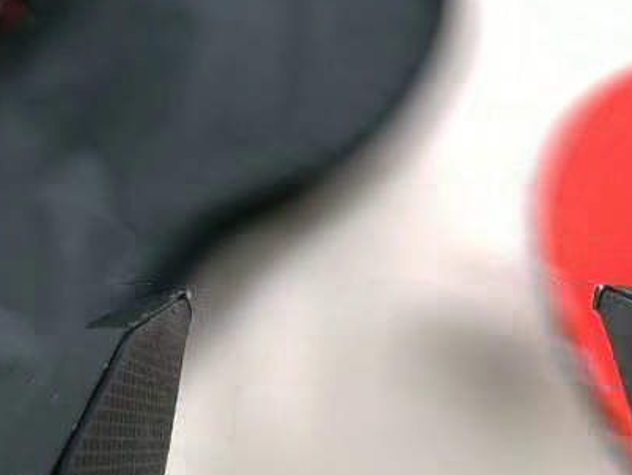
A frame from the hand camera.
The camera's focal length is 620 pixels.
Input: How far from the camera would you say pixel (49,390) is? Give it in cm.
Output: 6.7
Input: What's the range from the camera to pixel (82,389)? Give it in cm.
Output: 6.7
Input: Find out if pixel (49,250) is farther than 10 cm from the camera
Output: yes
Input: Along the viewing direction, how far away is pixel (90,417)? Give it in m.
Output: 0.064
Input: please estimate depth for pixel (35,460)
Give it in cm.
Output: 5.8
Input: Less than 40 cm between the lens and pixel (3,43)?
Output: yes
